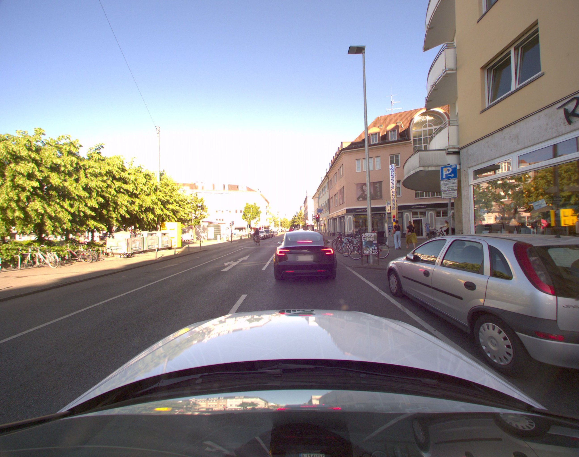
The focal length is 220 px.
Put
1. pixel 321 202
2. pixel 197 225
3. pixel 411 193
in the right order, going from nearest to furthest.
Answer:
pixel 411 193 < pixel 197 225 < pixel 321 202

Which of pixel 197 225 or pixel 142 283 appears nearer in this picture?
pixel 142 283

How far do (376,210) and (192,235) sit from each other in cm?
2834

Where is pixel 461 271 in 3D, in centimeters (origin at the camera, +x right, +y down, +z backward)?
(219, 58, -283)

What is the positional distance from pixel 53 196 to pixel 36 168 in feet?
5.69

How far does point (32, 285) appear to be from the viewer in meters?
6.92

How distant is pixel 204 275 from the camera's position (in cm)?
725

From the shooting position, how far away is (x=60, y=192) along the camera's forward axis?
38.5ft

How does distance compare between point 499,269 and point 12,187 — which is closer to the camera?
point 499,269

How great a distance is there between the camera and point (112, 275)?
29.0ft

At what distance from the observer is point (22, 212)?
9.48 m

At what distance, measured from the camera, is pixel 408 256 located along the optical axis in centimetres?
403

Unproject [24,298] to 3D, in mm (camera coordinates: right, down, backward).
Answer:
(-7293, 1897, -5863)

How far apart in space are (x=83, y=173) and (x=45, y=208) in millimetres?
3184

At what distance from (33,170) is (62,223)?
264 cm

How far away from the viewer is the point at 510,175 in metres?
6.67

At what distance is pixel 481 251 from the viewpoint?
2.62m

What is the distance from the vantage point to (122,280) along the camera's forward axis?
24.3ft

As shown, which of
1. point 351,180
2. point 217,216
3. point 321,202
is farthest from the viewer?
point 217,216

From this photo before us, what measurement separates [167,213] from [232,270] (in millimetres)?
14303

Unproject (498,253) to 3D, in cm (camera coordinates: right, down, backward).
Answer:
(231, 29, -245)

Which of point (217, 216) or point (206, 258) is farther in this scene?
point (217, 216)

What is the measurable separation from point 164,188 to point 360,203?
69.9 ft
